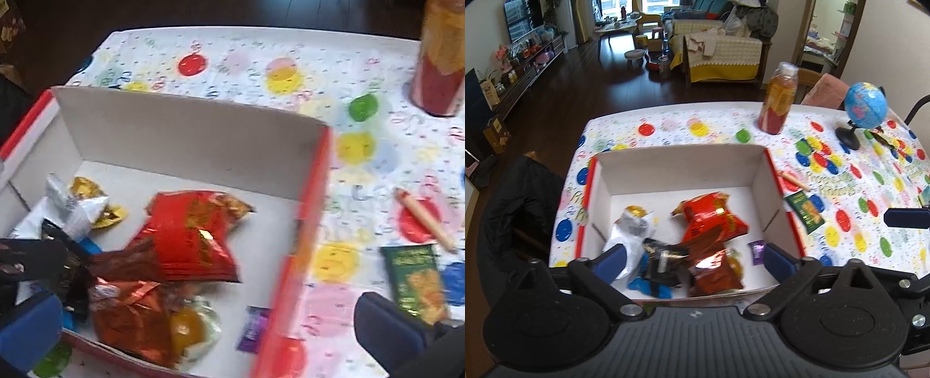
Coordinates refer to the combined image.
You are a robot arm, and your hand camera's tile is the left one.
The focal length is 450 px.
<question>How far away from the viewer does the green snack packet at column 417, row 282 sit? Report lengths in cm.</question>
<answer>35.7 centimetres or so.</answer>
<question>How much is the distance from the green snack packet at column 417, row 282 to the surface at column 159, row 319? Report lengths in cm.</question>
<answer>Somewhere around 21.5 centimetres.</answer>
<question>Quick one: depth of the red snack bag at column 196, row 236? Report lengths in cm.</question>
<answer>It's about 34.7 centimetres away.</answer>
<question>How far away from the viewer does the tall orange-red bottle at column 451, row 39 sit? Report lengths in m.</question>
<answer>Looks like 0.409 metres.</answer>
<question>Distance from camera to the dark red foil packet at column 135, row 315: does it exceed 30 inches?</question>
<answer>no</answer>
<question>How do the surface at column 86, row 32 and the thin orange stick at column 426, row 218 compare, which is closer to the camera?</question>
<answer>Closer: the thin orange stick at column 426, row 218</answer>
